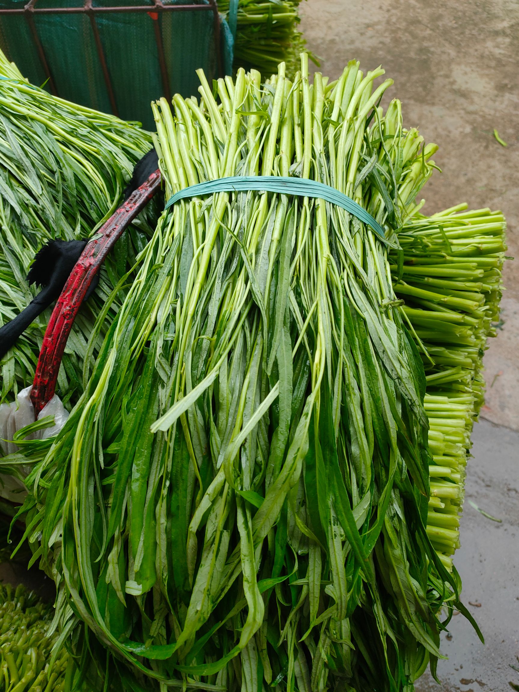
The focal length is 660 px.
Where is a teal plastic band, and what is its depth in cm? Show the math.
Location: (280, 188)
Edge pixels: (176, 192), (382, 228)
Apparent size = √((382 − 176)² + (228 − 192)²) = 209 px
Physical size ≈ 18.0 cm
Distance from the camera = focal length × physical size / apparent size = 660 × 18.0 / 209 = 56.8 cm
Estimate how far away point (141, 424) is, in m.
0.495
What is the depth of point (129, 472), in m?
0.484
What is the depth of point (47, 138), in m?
0.705
